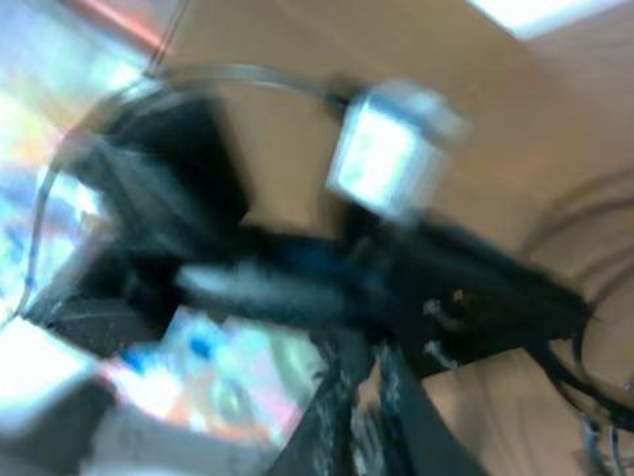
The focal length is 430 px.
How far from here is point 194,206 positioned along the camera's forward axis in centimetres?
19.3

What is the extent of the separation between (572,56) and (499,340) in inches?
26.22

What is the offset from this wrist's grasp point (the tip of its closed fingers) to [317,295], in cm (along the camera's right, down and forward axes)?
(-0.7, -0.8, 10.2)

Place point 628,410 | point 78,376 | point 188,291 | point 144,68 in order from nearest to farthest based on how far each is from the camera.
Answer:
point 188,291, point 78,376, point 628,410, point 144,68

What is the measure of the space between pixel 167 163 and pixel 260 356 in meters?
0.904

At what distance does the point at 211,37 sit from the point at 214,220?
76.9cm

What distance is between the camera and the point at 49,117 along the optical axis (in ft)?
2.875

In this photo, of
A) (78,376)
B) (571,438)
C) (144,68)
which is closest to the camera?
(78,376)

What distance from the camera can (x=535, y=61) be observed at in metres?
0.756

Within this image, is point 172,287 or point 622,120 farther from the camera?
point 622,120

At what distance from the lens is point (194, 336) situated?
3.278 feet

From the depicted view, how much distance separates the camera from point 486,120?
834mm

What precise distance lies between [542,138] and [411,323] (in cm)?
56.6

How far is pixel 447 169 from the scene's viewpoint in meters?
0.900

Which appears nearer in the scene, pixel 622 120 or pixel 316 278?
pixel 316 278

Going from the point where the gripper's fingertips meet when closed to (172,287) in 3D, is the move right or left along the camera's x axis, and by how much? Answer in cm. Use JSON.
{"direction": "left", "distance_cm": 8.5}

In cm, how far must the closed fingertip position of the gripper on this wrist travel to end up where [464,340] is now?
10.8

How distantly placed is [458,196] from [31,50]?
84.7cm

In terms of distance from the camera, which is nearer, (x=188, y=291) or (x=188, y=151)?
(x=188, y=151)

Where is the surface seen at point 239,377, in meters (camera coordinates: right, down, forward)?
(-0.180, 0.330, 1.033)

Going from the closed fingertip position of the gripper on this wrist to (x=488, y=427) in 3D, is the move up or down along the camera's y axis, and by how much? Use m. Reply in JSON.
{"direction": "down", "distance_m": 0.177}

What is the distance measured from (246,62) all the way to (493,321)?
81.5 cm

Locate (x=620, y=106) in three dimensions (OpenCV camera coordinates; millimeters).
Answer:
(378, -164, 499)

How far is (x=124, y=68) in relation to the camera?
2.825 ft

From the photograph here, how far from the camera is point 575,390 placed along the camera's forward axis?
0.381 metres

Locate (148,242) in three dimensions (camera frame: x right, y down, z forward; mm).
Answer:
(-80, 2, 212)

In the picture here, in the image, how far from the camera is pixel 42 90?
2.830ft
